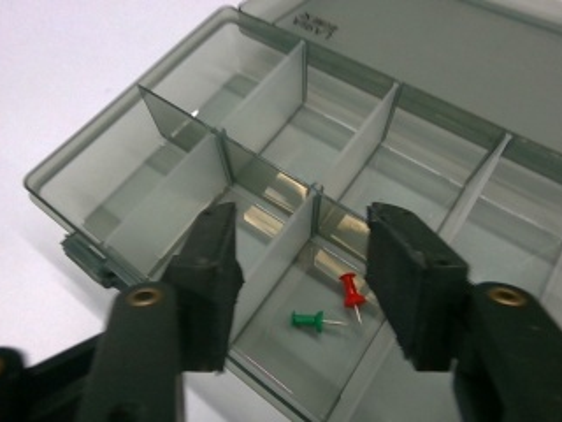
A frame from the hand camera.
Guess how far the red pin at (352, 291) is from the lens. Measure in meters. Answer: about 0.159 m
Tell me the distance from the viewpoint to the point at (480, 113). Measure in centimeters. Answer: about 20.2 cm
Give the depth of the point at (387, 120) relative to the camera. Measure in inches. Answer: about 6.9 in
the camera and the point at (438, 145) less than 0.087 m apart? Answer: no
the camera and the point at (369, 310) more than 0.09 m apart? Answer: yes
